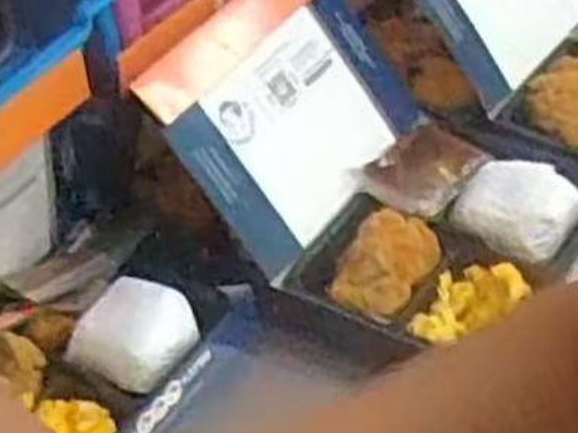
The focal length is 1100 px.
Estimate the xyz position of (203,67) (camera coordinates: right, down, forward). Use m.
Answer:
(-0.060, -0.104, 0.768)

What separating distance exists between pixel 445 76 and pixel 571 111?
101 millimetres

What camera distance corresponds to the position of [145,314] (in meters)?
0.754

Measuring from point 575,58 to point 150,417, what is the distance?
48.3 cm

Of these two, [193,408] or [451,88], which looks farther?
[451,88]

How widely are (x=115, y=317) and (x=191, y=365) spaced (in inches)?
2.56

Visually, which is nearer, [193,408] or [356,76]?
[193,408]

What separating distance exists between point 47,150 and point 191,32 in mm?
133

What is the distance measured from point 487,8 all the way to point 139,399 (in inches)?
17.79

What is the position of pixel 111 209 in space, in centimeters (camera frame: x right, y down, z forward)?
(-13.4, -0.5, 82.3)

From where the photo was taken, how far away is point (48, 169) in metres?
0.748

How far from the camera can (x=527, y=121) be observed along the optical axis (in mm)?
885

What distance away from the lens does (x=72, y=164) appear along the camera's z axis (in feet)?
2.512

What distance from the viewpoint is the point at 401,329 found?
759 mm

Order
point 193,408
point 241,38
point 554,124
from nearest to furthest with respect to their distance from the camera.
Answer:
point 193,408
point 241,38
point 554,124

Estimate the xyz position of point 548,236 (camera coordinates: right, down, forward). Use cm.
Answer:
(18.4, 1.4, 80.0)

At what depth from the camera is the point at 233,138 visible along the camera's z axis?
782 millimetres

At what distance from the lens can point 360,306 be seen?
76.4 cm

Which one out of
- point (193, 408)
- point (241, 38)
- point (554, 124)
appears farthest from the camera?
point (554, 124)

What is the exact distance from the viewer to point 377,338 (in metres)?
0.754

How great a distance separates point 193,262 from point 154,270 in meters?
0.028

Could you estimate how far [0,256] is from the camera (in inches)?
30.78

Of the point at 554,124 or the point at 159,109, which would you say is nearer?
the point at 159,109
